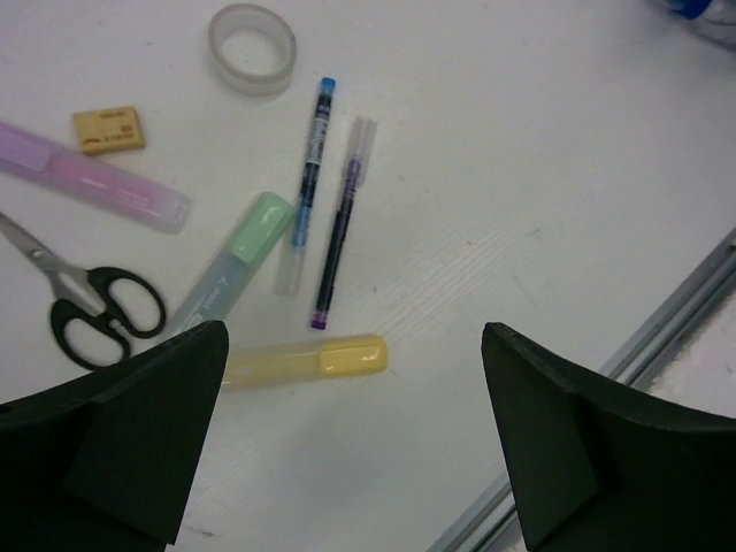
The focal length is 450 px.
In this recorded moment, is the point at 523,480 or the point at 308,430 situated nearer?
the point at 523,480

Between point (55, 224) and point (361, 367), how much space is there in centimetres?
19.6

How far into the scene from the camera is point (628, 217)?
350 mm

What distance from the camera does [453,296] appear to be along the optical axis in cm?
31.3

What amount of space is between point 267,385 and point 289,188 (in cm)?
12.6

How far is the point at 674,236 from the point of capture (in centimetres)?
36.1

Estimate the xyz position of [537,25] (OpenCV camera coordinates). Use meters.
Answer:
(0.124, -0.191, 0.331)

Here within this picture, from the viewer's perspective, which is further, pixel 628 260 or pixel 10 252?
pixel 628 260

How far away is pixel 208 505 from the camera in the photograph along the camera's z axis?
0.898 feet

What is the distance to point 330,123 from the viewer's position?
0.294 m

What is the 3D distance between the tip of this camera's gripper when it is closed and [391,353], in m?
0.158

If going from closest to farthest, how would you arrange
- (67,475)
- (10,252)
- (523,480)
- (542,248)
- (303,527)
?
1. (67,475)
2. (523,480)
3. (10,252)
4. (303,527)
5. (542,248)

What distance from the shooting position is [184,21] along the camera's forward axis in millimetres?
272

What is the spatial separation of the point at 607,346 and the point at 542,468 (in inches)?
11.27

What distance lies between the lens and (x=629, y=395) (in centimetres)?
8.5

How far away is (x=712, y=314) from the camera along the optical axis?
366 millimetres

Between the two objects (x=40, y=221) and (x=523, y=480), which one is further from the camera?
(x=40, y=221)

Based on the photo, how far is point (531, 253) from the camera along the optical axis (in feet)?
1.079

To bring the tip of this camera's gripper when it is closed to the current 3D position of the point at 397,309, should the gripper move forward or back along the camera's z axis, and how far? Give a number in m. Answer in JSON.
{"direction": "forward", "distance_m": 0.154}

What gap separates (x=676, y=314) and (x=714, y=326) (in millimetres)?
35

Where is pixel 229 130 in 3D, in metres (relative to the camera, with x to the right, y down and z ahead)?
(-0.088, -0.094, 0.278)

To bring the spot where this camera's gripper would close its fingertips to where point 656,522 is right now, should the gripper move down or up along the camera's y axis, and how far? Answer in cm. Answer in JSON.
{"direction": "down", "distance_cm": 1.8}

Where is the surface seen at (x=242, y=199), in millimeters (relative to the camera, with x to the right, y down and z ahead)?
(-80, -51, 279)

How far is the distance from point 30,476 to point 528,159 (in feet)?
1.092

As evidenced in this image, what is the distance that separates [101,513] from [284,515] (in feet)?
0.754

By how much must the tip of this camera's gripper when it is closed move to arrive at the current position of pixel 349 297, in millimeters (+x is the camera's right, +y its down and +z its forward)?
(-9, -6, 146)

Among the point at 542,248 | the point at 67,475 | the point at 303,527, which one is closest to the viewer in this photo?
the point at 67,475
